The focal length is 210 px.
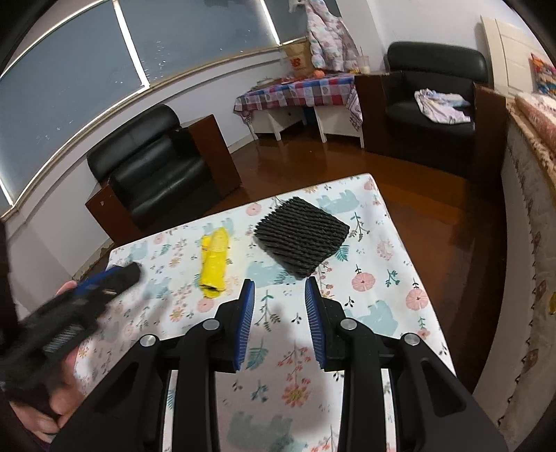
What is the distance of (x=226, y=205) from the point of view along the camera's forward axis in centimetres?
134.4

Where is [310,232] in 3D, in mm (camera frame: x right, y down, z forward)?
(34, 4, 231)

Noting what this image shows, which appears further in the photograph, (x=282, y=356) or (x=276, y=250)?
(x=276, y=250)

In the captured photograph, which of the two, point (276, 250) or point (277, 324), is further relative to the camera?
point (276, 250)

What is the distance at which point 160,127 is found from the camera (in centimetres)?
133.5

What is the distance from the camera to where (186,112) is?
1.596 metres

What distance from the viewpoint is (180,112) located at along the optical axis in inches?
61.45

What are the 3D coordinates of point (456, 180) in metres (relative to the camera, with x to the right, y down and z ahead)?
(0.970, -0.266, 0.849)

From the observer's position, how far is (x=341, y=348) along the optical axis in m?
0.069

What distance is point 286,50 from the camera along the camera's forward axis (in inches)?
55.32

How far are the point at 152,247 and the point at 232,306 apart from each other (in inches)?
12.34

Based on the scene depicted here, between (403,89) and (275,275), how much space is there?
156.9 cm

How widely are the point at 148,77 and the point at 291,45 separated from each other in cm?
123.9

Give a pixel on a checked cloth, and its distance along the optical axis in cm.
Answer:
[299, 92], 137.0 cm

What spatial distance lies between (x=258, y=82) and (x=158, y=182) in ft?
5.181

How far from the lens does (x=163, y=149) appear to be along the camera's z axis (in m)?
1.342

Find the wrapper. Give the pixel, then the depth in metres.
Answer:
(214,263), 0.236 metres

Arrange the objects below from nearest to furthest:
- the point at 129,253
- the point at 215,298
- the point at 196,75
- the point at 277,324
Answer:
1. the point at 277,324
2. the point at 215,298
3. the point at 129,253
4. the point at 196,75

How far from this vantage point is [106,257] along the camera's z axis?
141.5 centimetres
